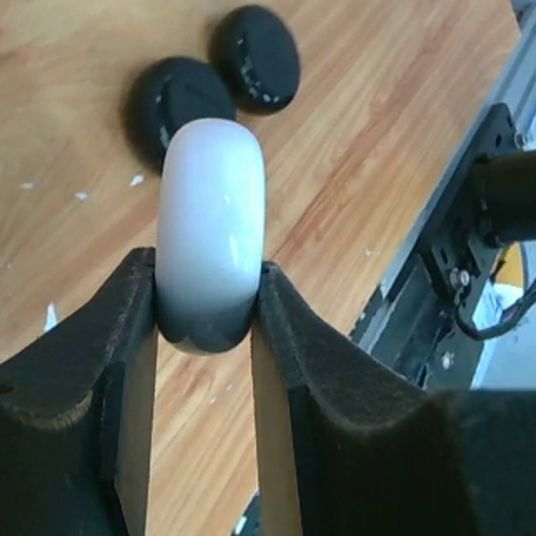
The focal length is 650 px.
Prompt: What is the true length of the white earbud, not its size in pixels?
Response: Somewhere around 0.047 m.

